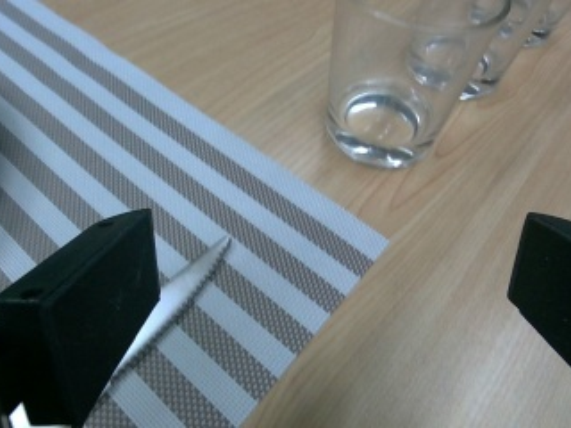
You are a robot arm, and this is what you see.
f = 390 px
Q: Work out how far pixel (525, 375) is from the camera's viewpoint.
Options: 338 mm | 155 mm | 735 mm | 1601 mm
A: 155 mm
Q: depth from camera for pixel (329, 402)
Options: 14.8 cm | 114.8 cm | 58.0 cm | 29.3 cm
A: 14.8 cm
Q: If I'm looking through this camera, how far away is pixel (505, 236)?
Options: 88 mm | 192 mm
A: 192 mm
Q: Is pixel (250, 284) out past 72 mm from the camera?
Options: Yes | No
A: Yes
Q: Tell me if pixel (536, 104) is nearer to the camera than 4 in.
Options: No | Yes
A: No
